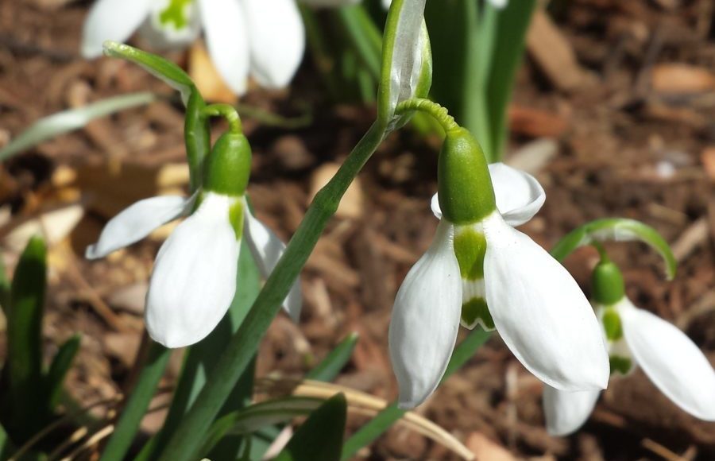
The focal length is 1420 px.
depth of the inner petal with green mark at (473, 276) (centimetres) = 16.3
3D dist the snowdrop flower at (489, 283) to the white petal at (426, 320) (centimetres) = 0.8
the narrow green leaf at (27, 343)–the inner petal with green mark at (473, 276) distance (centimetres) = 8.2
